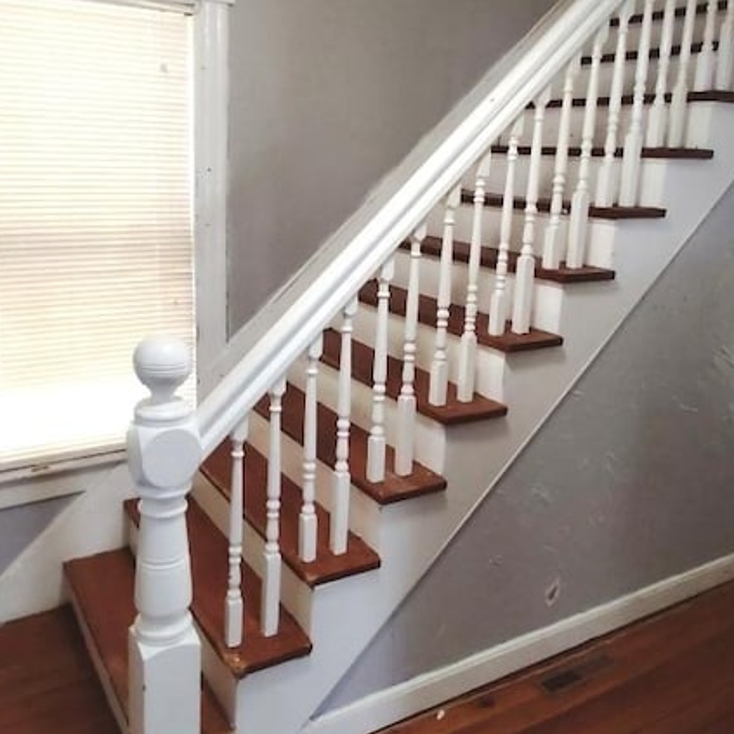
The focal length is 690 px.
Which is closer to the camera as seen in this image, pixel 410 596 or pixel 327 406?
pixel 410 596

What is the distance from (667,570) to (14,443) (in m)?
2.15

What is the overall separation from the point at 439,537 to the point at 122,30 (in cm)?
169

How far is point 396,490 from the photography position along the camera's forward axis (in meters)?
1.66

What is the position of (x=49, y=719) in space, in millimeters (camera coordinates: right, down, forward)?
(-814, 894, 1832)

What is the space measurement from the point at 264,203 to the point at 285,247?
0.17 m

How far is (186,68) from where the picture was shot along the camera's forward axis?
2.06 meters

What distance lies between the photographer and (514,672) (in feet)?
6.84

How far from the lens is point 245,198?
2242mm

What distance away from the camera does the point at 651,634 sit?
230 cm

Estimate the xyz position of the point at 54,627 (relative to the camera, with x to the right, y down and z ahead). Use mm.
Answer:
(-961, 791, 2172)

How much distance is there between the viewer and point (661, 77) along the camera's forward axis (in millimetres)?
1936

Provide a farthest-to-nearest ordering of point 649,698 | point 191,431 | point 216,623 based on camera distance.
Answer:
1. point 649,698
2. point 216,623
3. point 191,431

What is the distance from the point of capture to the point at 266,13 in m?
2.12

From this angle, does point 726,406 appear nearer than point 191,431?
No

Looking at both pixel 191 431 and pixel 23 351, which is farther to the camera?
pixel 23 351

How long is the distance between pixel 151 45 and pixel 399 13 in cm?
90

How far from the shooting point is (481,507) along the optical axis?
1872 mm

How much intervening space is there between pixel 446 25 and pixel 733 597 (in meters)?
2.29

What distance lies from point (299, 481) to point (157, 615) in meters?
0.60

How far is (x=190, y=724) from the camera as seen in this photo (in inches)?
60.1

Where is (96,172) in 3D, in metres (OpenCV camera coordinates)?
(-0.81, -0.59, 2.01)

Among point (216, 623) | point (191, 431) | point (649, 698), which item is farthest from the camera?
point (649, 698)
